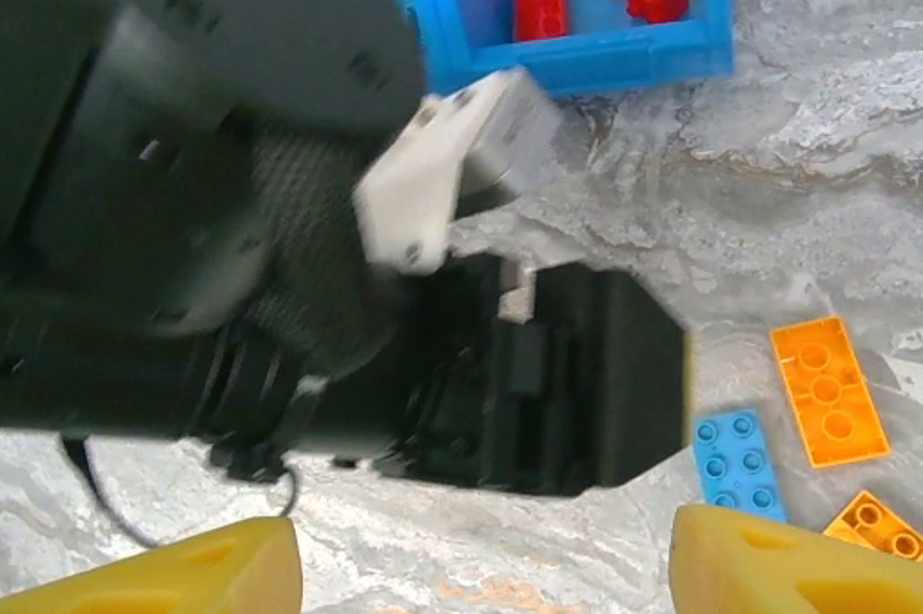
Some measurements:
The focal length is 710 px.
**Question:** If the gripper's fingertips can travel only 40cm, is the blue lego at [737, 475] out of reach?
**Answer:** No.

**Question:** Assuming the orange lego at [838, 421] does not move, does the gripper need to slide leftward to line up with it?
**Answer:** No.

